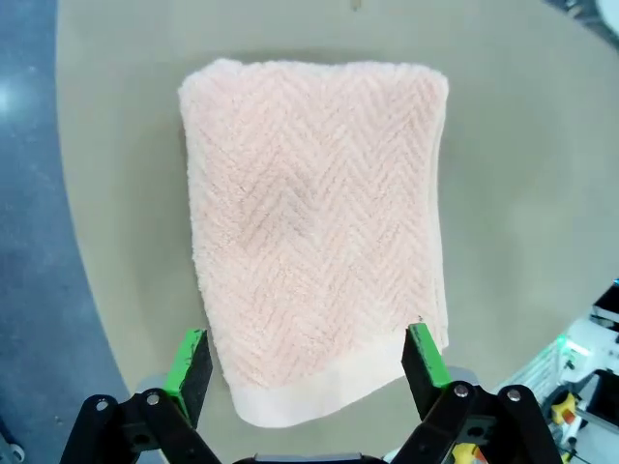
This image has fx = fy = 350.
Query: How much extra depth does the surface at 406,406 have over the surface at 337,107 in cm?
Result: The surface at 406,406 is farther by 16 centimetres.
Query: How much extra depth does the surface at 232,154 have over the surface at 431,391 in cm?
Result: The surface at 232,154 is farther by 10 centimetres.
Query: How much extra depth does the surface at 560,221 have over the surface at 218,404 in cm?
Result: The surface at 560,221 is farther by 18 centimetres.
Query: what depth is the surface at 453,304 at
(in cm)
Result: The camera is 37 centimetres from the surface at 453,304.
Query: Work out how far the surface at 406,406 is from the surface at 453,304. (in cm)
Result: The distance is about 13 centimetres.
Query: need distance the surface at 560,221 to the surface at 218,404
(in cm)
Result: About 54 centimetres apart.
